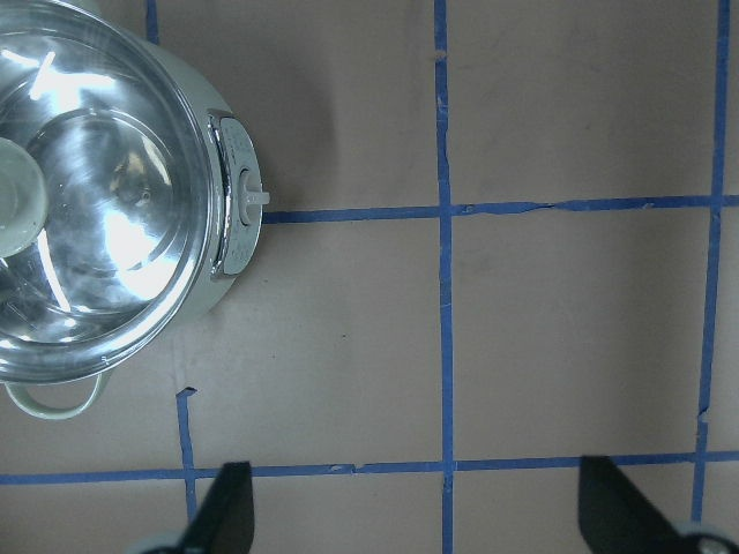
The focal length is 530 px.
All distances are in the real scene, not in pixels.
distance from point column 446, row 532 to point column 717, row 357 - 30 centimetres
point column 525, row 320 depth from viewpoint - 48 centimetres
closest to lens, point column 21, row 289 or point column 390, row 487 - Point column 21, row 289
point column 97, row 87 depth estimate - 38 centimetres
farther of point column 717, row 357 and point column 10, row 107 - Point column 717, row 357
